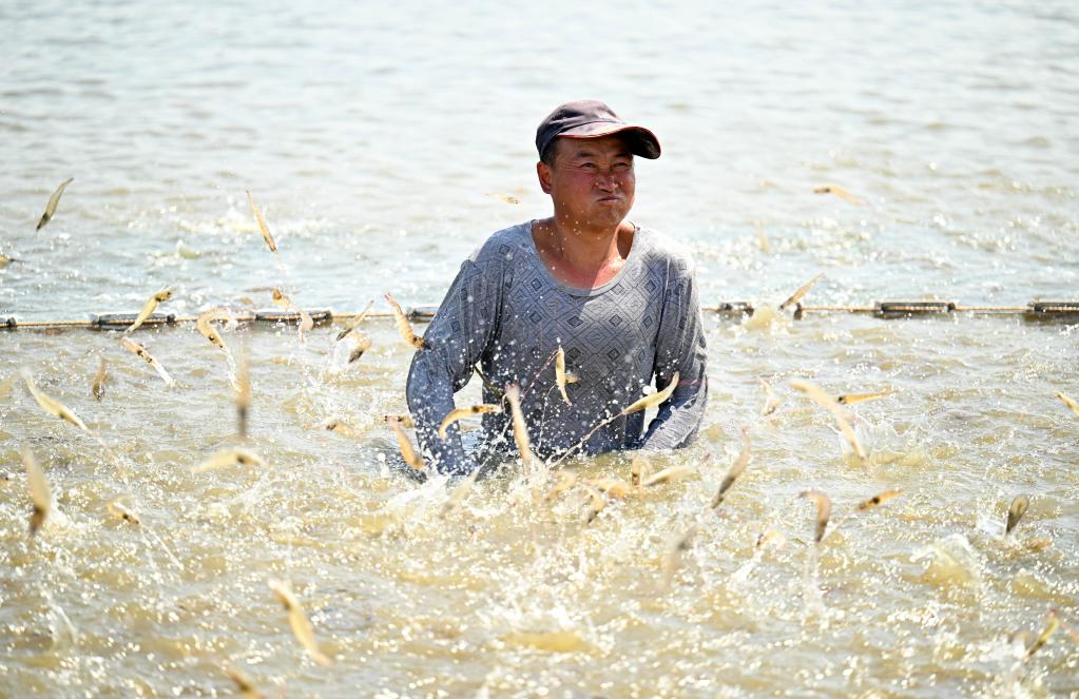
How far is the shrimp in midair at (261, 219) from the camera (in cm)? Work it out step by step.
Endpoints: (246, 192), (275, 253)
True size ≈ 26.3 cm
Apparent size = sqrt((275 - 246)^2 + (253 - 192)^2) = 68 px
Focal length ≈ 1270 px
Distance = focal length * true size / apparent size = 1270 * 26.3 / 68 = 491.2 cm
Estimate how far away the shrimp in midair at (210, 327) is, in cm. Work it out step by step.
Endpoints: (220, 308), (220, 349)
True size ≈ 17.4 cm
Apparent size = 349 - 308 = 41 px
Distance = focal length * true size / apparent size = 1270 * 17.4 / 41 = 539.0 cm
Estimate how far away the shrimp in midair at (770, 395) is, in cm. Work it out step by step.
Endpoints: (764, 378), (766, 416)
True size ≈ 15.6 cm
Apparent size = sqrt((766 - 764)^2 + (416 - 378)^2) = 38 px
Distance = focal length * true size / apparent size = 1270 * 15.6 / 38 = 521.4 cm
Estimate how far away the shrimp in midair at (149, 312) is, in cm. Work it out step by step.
Endpoints: (125, 331), (171, 287)
True size ≈ 25.2 cm
Apparent size = sqrt((171 - 125)^2 + (331 - 287)^2) = 64 px
Distance = focal length * true size / apparent size = 1270 * 25.2 / 64 = 500.1 cm
